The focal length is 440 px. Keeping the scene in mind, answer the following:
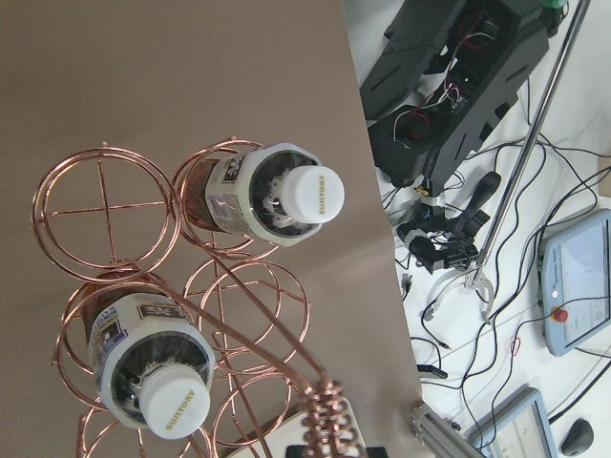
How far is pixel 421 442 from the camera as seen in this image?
2.593 feet

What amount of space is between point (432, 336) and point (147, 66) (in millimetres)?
702

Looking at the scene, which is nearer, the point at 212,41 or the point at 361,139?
the point at 212,41

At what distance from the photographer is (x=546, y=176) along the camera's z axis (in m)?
0.91

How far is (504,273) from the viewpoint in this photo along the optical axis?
927 millimetres

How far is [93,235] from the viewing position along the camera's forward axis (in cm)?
49.2

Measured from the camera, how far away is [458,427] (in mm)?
963

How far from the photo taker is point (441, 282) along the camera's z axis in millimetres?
858

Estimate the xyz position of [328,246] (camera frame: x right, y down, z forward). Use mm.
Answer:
(32, 21, 617)

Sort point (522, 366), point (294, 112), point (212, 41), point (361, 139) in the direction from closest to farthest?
point (212, 41) < point (294, 112) < point (361, 139) < point (522, 366)

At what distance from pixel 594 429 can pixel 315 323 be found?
42.21 inches

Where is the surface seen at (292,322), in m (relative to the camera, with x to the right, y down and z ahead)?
(-0.019, 0.128, 0.624)

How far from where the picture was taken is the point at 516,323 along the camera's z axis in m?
0.98

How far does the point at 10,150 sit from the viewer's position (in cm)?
44.1

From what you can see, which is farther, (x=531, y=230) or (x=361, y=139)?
(x=531, y=230)

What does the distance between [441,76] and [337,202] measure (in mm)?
529

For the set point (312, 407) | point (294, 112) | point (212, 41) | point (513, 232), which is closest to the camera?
point (312, 407)

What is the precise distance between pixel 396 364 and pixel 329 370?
0.12 metres

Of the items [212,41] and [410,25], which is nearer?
[212,41]

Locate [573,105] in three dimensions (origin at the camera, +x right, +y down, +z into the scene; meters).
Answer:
(0.537, -0.254, 0.889)

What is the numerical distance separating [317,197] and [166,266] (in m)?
0.32

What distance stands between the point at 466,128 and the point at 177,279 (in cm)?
43.0

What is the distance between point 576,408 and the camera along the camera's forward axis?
1160 mm
